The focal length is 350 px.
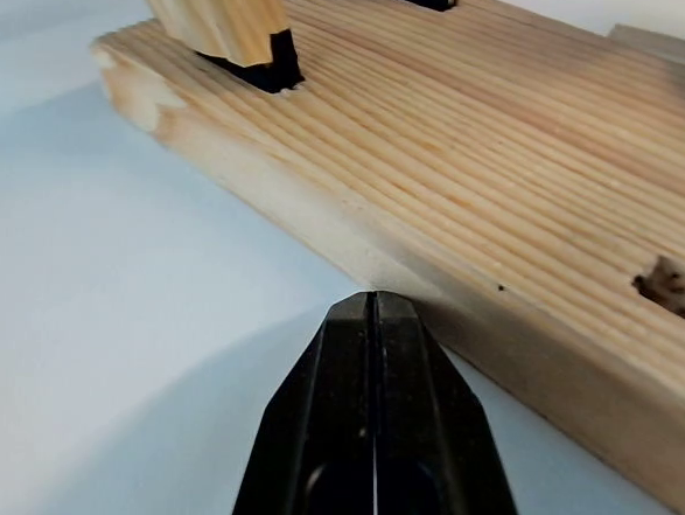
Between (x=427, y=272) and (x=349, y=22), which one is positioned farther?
(x=349, y=22)

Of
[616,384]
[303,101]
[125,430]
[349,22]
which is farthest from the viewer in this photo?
[349,22]

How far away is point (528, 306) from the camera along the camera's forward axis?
69 mm

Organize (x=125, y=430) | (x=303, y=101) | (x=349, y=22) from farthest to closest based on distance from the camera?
(x=349, y=22), (x=303, y=101), (x=125, y=430)

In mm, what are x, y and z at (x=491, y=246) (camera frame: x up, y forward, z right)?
(2, 76, 33)

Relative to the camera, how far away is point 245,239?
12.3 cm

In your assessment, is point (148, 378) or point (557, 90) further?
point (557, 90)

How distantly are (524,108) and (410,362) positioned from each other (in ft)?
0.296

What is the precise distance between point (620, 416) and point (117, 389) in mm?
119

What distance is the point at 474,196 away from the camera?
0.085m

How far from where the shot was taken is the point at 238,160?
0.366ft

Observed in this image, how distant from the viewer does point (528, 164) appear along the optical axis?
0.093m

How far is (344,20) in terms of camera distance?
145mm

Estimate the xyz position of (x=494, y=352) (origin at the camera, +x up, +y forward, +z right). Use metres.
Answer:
(-0.022, 0.080, 0.036)

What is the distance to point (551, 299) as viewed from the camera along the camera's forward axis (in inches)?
2.70

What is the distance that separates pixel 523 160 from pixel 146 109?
0.138 meters

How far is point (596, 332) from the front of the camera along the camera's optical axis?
64 mm

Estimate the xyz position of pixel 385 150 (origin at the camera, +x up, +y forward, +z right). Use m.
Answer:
(0.029, 0.097, 0.012)

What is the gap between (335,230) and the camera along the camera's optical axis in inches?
3.80

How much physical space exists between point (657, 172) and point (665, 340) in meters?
0.052

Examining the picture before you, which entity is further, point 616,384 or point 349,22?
point 349,22

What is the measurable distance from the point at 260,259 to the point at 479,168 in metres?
0.072
